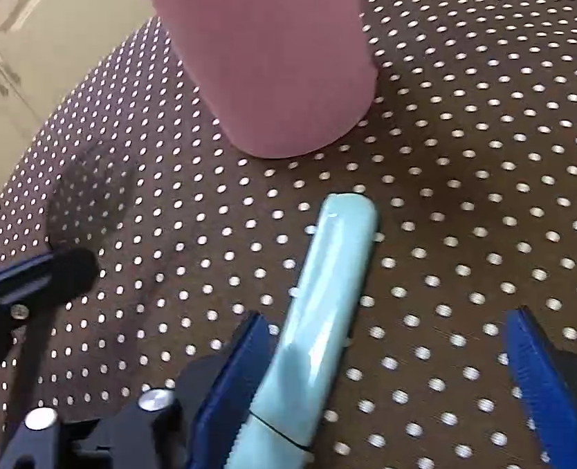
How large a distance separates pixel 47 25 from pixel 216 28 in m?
1.031

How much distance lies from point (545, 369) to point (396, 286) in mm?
71

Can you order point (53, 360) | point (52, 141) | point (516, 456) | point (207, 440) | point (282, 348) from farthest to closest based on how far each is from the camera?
point (52, 141), point (53, 360), point (282, 348), point (516, 456), point (207, 440)

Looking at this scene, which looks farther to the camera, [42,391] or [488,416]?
[42,391]

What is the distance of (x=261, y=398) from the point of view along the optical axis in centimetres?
13.5

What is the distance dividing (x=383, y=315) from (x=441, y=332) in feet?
0.068

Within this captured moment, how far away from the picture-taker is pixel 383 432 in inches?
4.88

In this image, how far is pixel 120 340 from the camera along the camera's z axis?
0.178m

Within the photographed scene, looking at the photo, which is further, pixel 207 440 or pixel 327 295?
pixel 327 295

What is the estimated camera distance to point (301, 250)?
16.6 cm

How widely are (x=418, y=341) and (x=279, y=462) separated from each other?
6.2 centimetres

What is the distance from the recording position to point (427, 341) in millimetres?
133

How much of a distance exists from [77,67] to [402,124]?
1.086 meters

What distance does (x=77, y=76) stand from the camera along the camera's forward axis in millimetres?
995

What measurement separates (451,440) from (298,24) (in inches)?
5.85

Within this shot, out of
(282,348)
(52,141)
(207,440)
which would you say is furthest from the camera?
(52,141)

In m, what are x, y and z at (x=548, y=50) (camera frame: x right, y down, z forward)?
(0.129, -0.095, 0.173)

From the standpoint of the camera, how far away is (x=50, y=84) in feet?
3.140

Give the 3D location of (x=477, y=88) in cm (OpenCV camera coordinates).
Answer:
(8.6, -6.9, 17.7)

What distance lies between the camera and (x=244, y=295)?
0.541 ft

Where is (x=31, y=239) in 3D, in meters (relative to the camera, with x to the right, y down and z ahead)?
(-0.165, 0.006, 0.234)

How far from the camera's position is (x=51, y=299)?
5.40 inches

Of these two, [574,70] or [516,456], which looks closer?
[516,456]
